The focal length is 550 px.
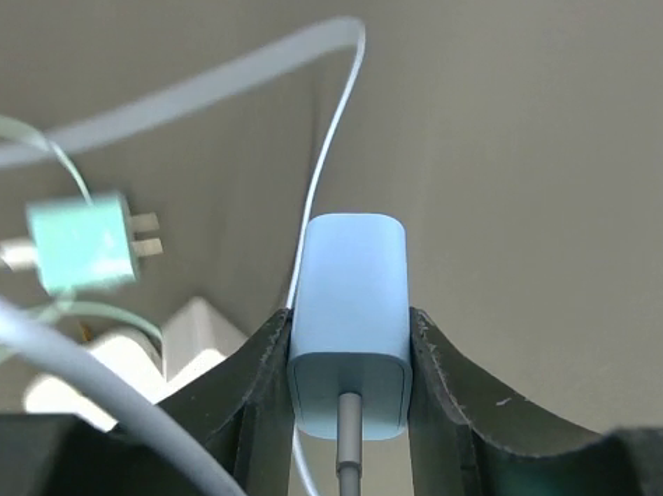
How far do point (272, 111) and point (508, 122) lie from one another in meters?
0.13

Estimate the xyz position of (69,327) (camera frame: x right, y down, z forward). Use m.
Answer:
(-0.138, 0.042, 0.290)

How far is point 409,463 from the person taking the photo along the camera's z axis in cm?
30.2

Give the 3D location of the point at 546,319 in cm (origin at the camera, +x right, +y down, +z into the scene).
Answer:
(12.1, 4.0, 30.5)

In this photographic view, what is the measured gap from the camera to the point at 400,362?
11.8 cm

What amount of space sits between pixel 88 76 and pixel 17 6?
0.167 feet

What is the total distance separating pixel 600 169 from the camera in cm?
30.5

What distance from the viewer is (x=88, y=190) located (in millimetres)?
290

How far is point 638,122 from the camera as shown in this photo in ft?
1.00

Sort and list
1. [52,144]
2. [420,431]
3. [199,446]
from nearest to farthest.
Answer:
[199,446] → [420,431] → [52,144]

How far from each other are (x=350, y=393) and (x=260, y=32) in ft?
0.75

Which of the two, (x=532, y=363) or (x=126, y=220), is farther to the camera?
(x=532, y=363)

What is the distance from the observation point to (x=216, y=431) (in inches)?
2.75

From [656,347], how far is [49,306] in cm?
33.8

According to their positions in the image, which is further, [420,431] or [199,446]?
[420,431]

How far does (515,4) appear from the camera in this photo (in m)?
0.30

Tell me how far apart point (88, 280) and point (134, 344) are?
0.04m

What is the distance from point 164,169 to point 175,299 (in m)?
0.07

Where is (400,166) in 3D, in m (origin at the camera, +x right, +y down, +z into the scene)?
(0.038, -0.044, 0.298)

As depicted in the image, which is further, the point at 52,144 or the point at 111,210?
the point at 52,144

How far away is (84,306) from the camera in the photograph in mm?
291

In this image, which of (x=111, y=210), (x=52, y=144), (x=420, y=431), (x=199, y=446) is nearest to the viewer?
(x=199, y=446)

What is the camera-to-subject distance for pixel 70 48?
289 mm
